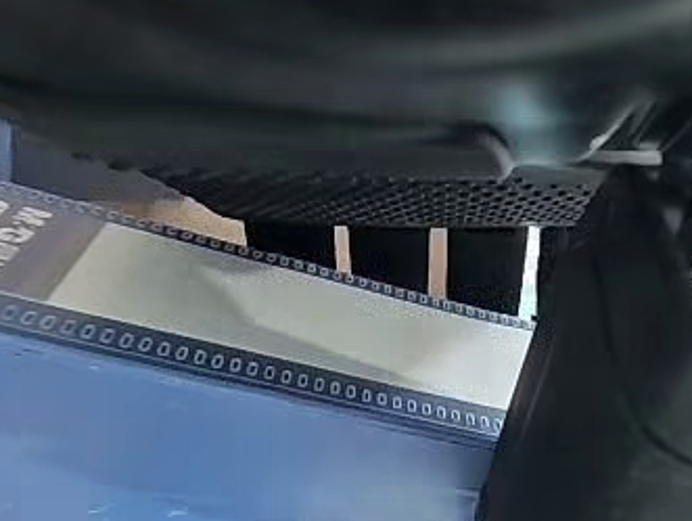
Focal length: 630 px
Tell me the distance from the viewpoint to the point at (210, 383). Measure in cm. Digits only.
10.2
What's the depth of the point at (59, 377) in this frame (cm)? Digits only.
10.9
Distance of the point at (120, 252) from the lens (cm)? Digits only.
12.5
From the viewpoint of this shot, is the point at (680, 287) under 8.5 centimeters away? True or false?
true
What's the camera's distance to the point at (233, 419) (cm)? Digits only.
10.4
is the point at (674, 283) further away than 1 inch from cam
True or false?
true
